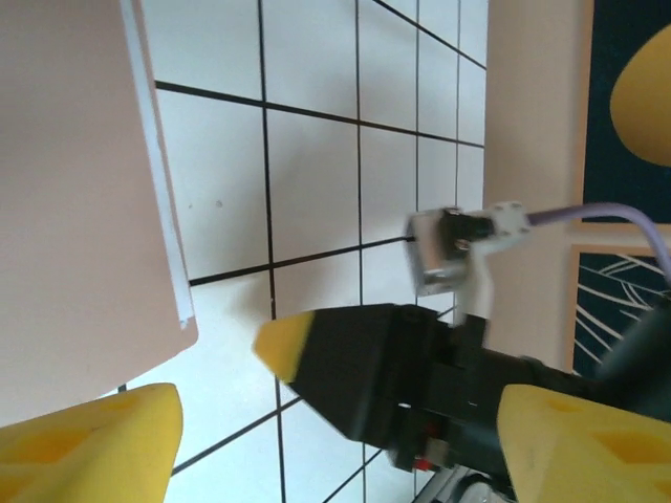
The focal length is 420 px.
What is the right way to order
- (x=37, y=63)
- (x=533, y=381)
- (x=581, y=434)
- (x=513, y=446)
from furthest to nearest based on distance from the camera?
(x=533, y=381), (x=37, y=63), (x=513, y=446), (x=581, y=434)

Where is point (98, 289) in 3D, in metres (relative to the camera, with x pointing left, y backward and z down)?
(0.104, -0.182, 0.016)

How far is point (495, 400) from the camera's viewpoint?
0.573 ft

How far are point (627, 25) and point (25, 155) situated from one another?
65.4 cm

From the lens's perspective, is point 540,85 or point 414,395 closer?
point 414,395

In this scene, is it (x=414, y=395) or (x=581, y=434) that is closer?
(x=581, y=434)

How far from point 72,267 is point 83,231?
0.02 metres

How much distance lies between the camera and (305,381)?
178mm

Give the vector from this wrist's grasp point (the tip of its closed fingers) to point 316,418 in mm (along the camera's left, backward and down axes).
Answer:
(15, -220, 91)

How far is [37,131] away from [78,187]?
0.03 meters

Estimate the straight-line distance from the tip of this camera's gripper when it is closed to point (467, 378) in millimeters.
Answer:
87

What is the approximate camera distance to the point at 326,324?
185 millimetres

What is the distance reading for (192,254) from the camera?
0.716 feet

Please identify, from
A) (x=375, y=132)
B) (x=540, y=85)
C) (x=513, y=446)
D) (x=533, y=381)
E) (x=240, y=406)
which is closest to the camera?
(x=513, y=446)

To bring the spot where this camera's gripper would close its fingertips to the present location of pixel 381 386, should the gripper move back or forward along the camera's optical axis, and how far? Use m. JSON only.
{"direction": "forward", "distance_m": 0.081}

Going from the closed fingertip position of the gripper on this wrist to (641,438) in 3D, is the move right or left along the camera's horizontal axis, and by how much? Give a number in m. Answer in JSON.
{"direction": "right", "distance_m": 0.051}

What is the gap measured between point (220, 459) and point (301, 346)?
114mm

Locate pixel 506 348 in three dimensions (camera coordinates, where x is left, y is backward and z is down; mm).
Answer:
(-273, -651, 149)

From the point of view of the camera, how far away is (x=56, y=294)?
170 mm

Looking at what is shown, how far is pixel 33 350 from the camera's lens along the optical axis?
0.541 ft

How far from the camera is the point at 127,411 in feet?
0.25

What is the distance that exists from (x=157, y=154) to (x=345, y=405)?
0.14 m

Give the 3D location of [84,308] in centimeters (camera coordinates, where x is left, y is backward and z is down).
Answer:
(10.8, -17.9, 2.4)

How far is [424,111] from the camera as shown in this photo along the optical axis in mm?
411

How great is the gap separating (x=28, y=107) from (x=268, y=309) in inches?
6.32

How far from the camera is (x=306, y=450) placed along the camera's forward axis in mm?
308

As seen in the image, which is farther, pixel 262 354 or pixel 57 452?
pixel 262 354
